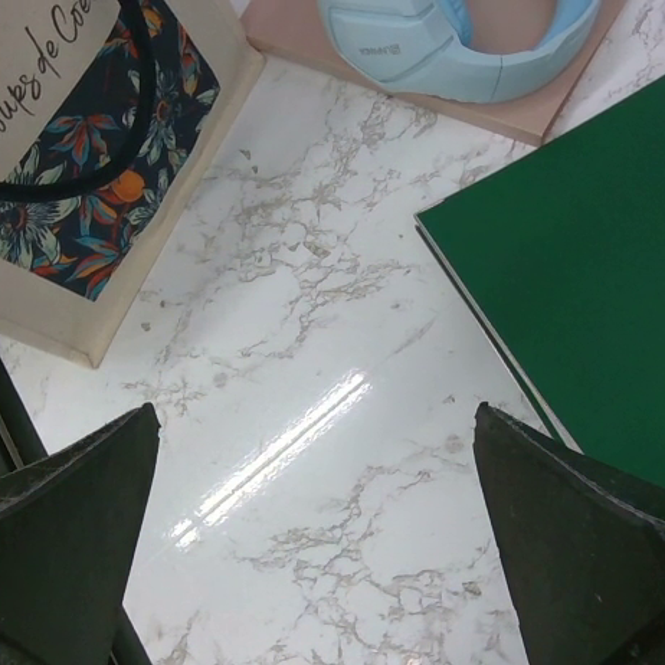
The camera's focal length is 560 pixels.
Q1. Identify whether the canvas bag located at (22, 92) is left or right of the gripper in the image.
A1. I'd say left.

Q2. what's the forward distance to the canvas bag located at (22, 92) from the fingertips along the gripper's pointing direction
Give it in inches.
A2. That'd be 10.9 in.

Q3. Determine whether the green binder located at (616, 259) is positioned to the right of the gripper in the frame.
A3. yes

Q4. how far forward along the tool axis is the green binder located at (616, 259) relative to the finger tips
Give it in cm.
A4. 19.7 cm forward.

